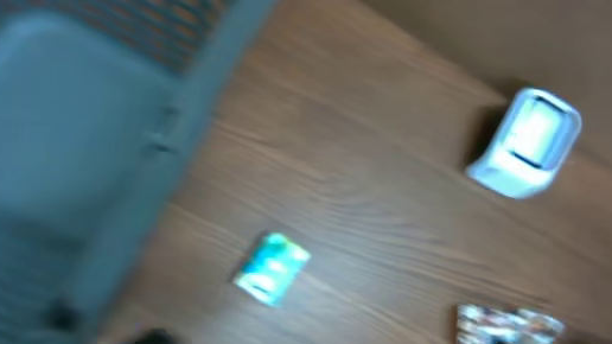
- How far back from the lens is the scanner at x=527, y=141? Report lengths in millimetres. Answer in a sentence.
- The scanner at x=527, y=141 appears at a camera distance of 499 millimetres.
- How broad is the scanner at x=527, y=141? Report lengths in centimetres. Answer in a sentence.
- The true width of the scanner at x=527, y=141 is 10.2 centimetres.
